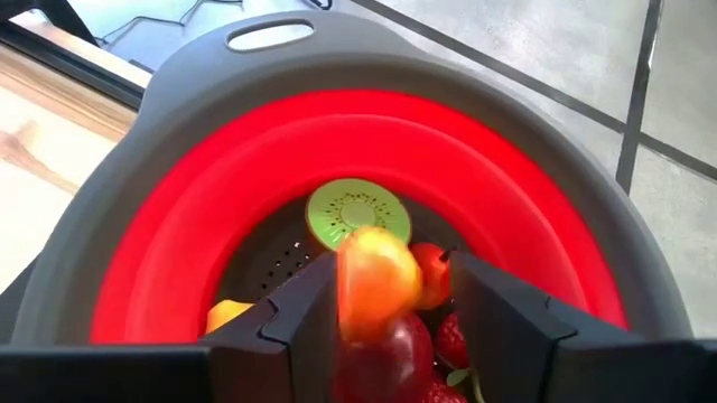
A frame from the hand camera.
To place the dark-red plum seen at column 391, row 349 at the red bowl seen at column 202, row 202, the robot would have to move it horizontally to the left in the image.
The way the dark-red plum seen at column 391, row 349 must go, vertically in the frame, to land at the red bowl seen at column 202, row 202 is up.
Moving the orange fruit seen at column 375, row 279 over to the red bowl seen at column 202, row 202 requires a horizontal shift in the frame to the left.
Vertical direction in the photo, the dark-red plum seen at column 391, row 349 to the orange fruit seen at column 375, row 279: up.
